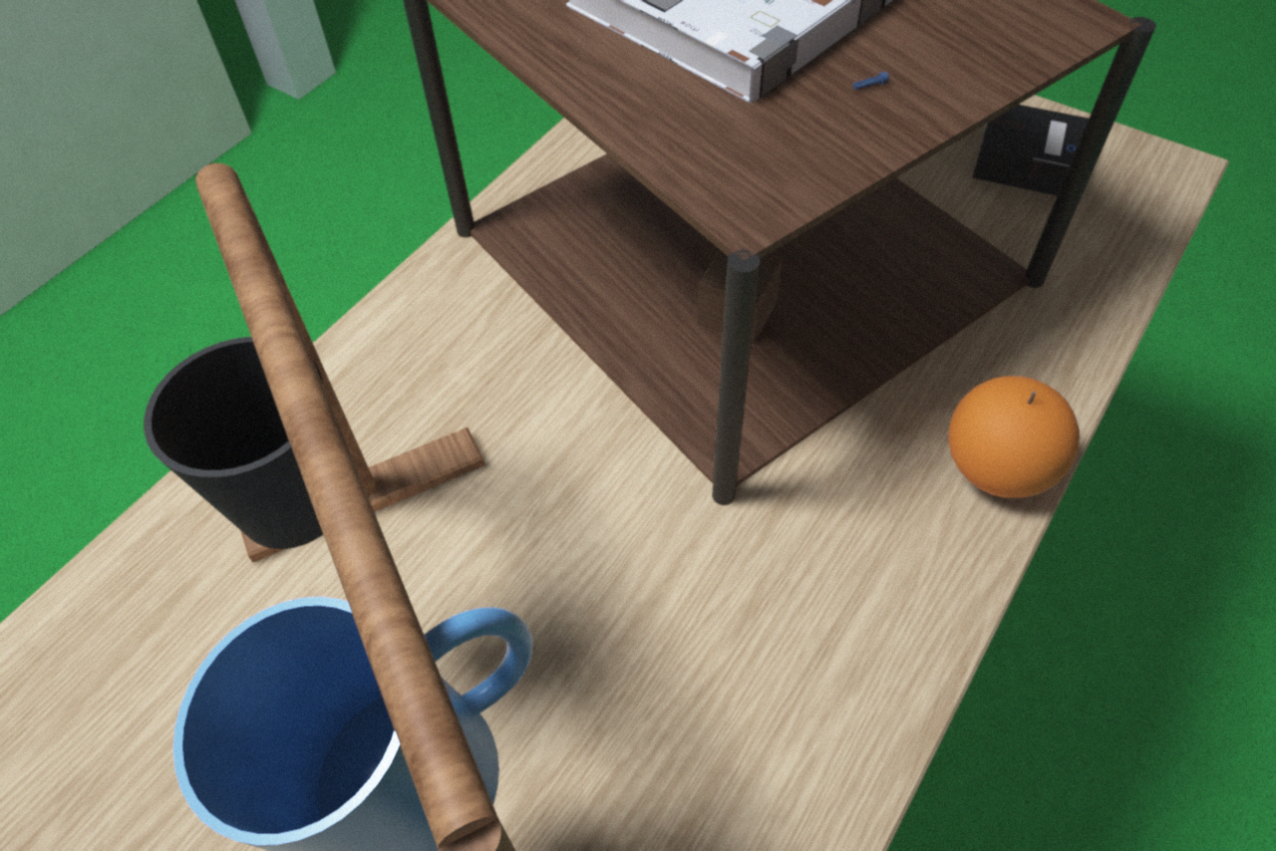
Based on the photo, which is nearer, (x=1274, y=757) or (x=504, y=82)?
(x=1274, y=757)

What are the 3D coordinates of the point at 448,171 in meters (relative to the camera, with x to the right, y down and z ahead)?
(-0.144, -0.192, 0.750)

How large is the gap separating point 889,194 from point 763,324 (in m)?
0.184

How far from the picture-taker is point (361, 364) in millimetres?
729

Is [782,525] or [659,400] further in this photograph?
[659,400]

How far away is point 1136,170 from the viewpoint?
831 mm

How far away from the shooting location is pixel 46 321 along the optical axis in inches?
63.79

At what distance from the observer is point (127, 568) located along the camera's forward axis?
63.4 cm

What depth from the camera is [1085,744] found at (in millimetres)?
1176

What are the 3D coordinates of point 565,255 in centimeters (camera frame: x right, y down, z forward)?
(-5.7, -13.4, 78.2)

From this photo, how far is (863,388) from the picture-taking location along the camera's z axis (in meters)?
0.697

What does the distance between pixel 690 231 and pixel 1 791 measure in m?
0.589

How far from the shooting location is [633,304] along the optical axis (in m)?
0.749

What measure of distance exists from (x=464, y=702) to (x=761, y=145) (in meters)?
0.324

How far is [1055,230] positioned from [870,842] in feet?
1.450

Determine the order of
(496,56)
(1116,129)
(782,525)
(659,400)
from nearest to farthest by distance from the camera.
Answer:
(496,56), (782,525), (659,400), (1116,129)

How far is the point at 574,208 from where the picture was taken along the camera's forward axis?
81.3cm
